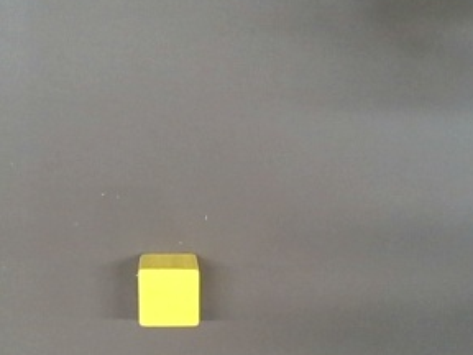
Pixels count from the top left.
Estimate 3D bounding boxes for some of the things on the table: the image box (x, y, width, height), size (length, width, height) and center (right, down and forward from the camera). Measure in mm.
yellow cube: [138, 253, 62, 74]; [50, 47, 53]; [-57, 91, 530] mm

